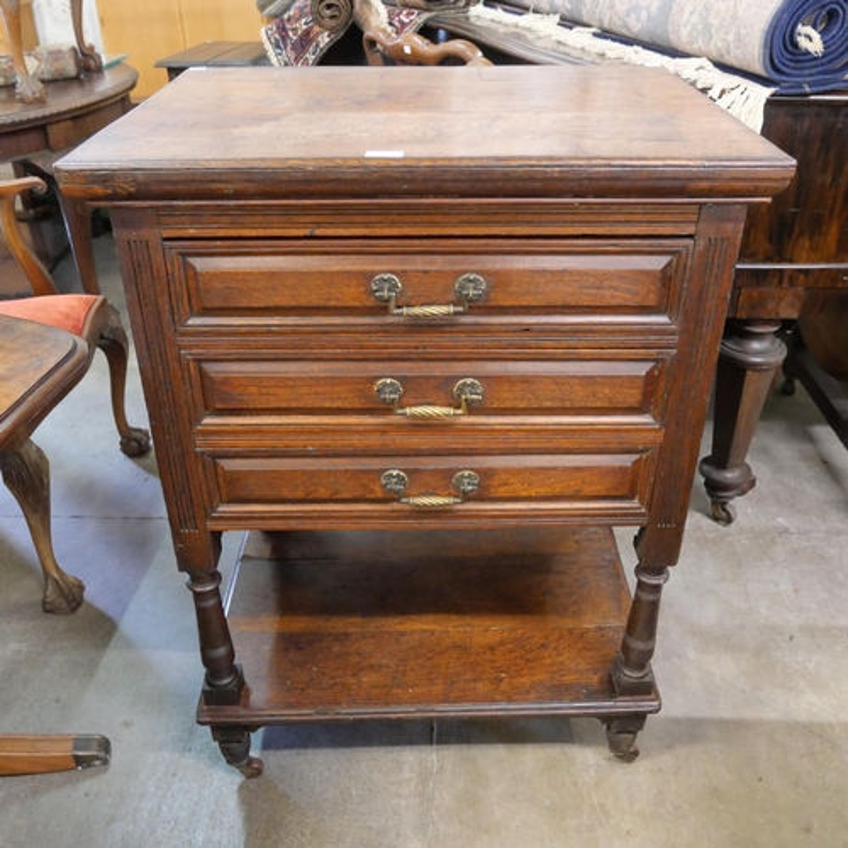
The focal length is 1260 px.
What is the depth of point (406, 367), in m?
1.46
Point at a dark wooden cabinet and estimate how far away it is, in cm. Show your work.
Pixel: (429, 373)
Edge pixels: (419, 714), (435, 68)
Size in pixels = sqrt((435 - 419)**2 + (714 - 68)**2) = 646 px
Real size ~ 75.5 cm
Depth = focal length * real size / size in pixels = 1260 * 75.5 / 646 = 147.3 cm
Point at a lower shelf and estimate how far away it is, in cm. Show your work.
Pixel: (429, 626)
Edge pixels: (233, 633), (626, 616)
Size in pixels = sqrt((626 - 233)**2 + (633 - 616)**2) = 393 px
Real size ~ 58.3 cm
Depth = focal length * real size / size in pixels = 1260 * 58.3 / 393 = 186.9 cm
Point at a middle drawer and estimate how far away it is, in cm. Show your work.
Pixel: (431, 389)
Edge pixels: (197, 392), (658, 389)
Size in pixels = sqrt((658 - 197)**2 + (392 - 389)**2) = 461 px
Real size ~ 53.7 cm
Depth = focal length * real size / size in pixels = 1260 * 53.7 / 461 = 146.8 cm
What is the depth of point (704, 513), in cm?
237.6
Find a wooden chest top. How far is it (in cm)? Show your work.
Pixel: (429, 138)
Edge pixels: (58, 168), (775, 148)
Size in pixels = sqrt((775 - 58)**2 + (168 - 148)**2) = 717 px
Real size ~ 79.0 cm
Depth = focal length * real size / size in pixels = 1260 * 79.0 / 717 = 138.8 cm
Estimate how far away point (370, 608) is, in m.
1.90
